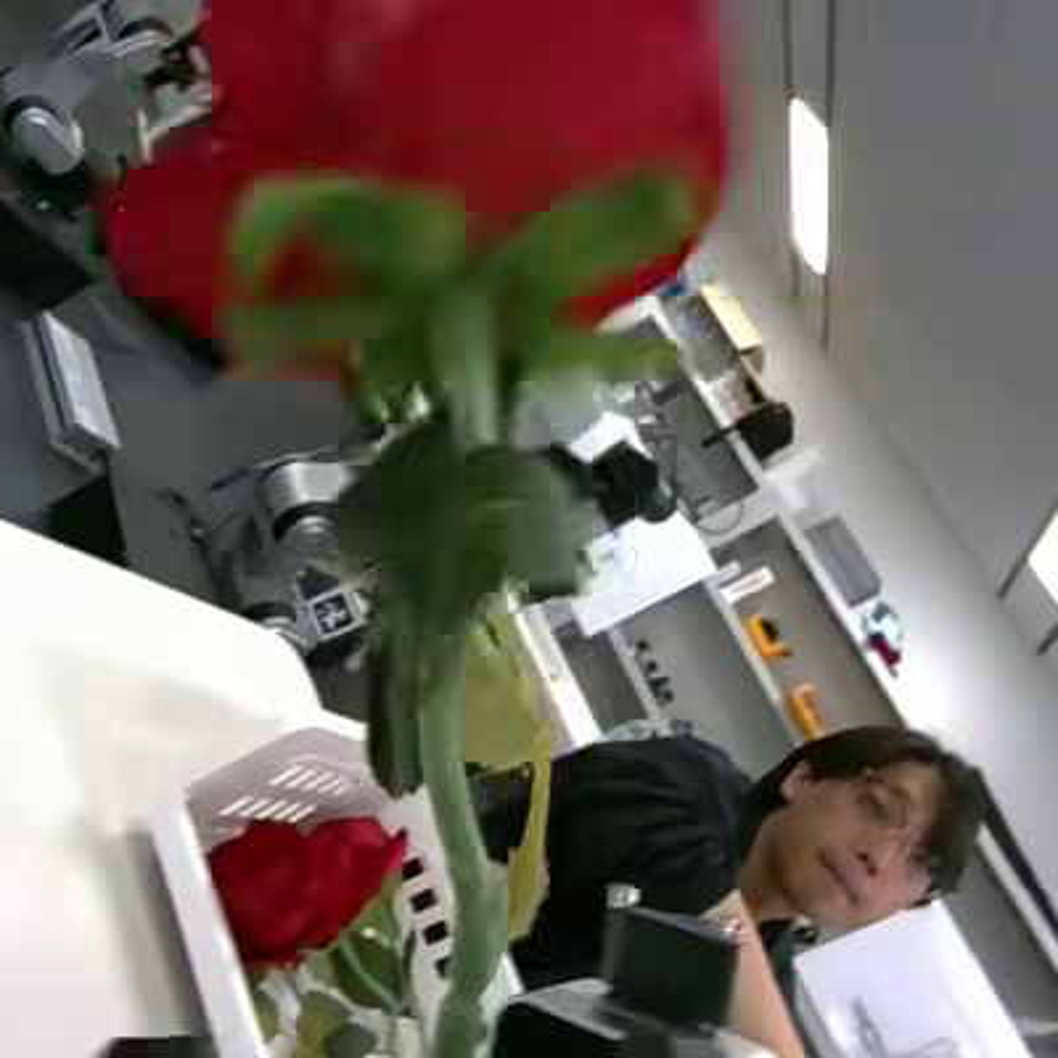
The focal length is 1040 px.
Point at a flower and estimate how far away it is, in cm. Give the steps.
Position in the image: (276, 895)
Opposite edges: (306, 835), (309, 949)
Size in pixels = √((309 - 306)² + (949 - 835)²) = 114 px
Actual size ≈ 6.4 cm
Depth = focal length × actual size / size in pixels = 1040 × 6.4 / 114 = 58.4 cm
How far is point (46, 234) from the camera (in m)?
2.643
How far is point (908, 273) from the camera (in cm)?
472.3
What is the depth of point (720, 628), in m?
5.337
